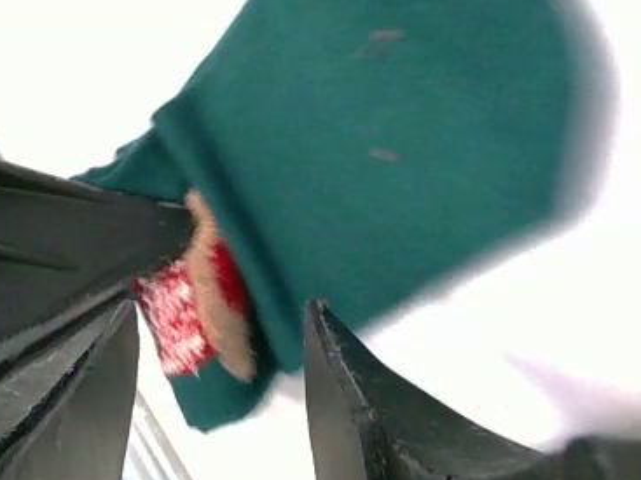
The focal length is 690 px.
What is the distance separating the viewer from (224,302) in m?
0.185

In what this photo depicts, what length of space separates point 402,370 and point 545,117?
0.253 feet

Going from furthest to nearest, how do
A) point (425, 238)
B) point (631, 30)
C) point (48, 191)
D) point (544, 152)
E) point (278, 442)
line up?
point (278, 442) → point (48, 191) → point (425, 238) → point (544, 152) → point (631, 30)

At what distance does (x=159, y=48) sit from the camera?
20.5cm

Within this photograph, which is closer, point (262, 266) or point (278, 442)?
point (262, 266)

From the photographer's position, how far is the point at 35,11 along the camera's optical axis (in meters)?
0.254

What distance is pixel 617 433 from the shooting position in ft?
0.465

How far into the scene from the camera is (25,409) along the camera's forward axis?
0.085m

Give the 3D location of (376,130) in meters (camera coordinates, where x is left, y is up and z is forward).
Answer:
(-0.012, 0.025, 0.159)

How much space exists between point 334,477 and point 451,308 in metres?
0.070

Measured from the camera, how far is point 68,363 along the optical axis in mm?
104

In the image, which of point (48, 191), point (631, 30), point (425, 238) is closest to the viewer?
point (631, 30)

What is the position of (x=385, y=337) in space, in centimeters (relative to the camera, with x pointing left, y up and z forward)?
(-1.6, -2.5, 18.0)

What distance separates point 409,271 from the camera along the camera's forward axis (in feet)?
0.543

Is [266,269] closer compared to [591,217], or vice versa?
[591,217]

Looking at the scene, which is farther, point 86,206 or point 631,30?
point 86,206

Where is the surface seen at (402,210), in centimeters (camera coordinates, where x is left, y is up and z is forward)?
(-1.8, 0.7, 16.1)

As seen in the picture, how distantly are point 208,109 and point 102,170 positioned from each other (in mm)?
45

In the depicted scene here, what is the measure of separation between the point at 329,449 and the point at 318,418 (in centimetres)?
1.4

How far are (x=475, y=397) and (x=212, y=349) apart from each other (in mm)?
68

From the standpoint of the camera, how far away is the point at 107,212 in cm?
18.6

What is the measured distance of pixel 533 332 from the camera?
148 mm

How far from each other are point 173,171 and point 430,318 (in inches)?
3.24
